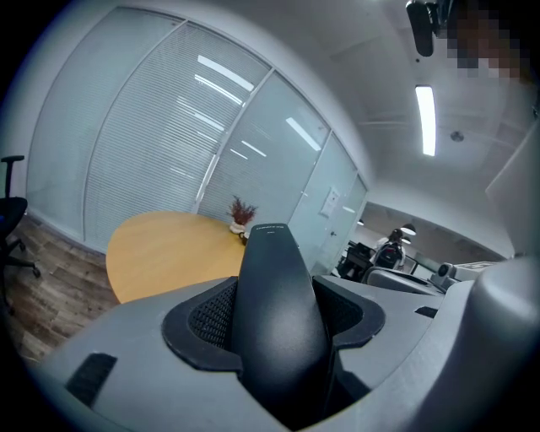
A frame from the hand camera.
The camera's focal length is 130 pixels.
- camera-to-pixel column 264, row 164 distance: 1.2 meters
- pixel column 366, row 129 observed depth: 1.9 meters
- pixel column 378, row 164 observed depth: 2.5 meters
- distance camera to pixel column 320, row 248: 2.2 meters
- more distant: pixel column 226, row 147 or pixel column 338, row 112: Pixel column 338, row 112
- pixel column 377, row 137 camera range: 2.1 meters
- direct distance pixel column 320, row 248–pixel column 226, row 147: 2.1 meters
